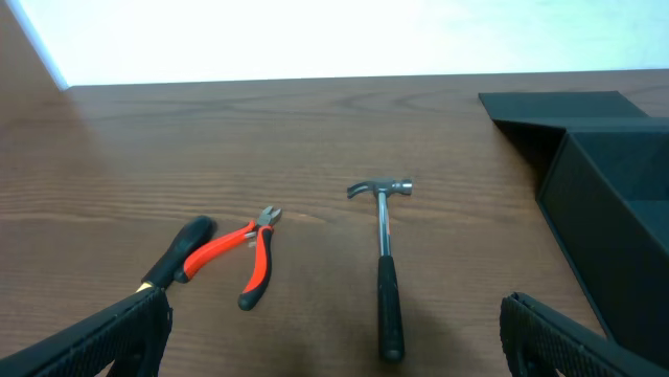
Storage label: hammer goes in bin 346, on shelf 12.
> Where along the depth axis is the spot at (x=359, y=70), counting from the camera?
Approximately 23.0 in.
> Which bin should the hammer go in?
The hammer should go in bin 346.
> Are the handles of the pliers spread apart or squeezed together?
Spread apart
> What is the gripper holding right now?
The gripper isn't holding anything.
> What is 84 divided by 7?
12
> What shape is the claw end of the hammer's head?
Curved
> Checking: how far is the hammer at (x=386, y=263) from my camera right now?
Approximately 10.9 in.
